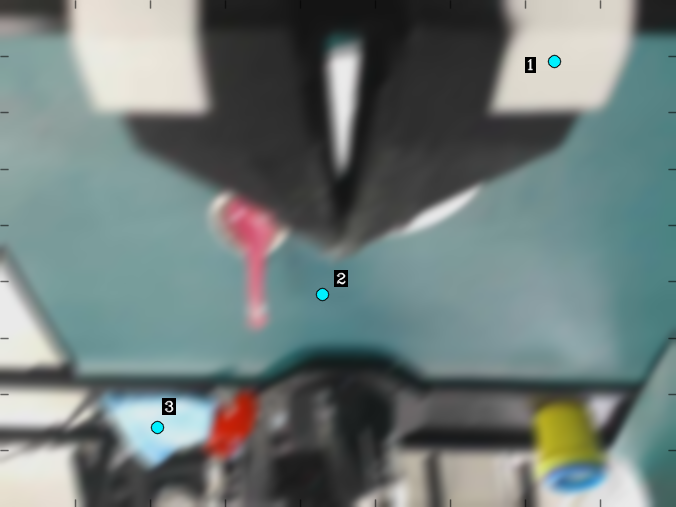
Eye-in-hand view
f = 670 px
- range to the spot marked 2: 26.3 in
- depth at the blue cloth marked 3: 34.8 in
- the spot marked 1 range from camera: 2.4 in
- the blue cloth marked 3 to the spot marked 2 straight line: 14.3 in
